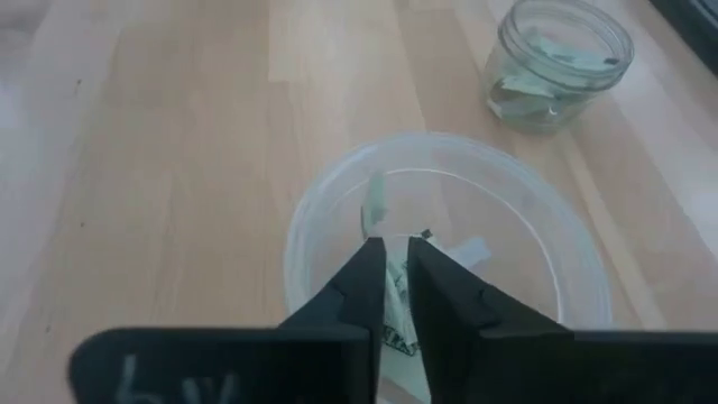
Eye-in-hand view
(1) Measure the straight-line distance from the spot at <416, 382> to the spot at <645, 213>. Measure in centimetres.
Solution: 16.5cm.
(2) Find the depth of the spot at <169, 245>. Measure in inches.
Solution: 6.5in.
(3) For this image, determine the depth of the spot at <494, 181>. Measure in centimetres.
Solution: 14.5cm.
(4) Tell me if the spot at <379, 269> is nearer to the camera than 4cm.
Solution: Nope.
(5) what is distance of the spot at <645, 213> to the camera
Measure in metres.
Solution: 0.204m.
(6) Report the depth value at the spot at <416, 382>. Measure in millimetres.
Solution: 145mm.
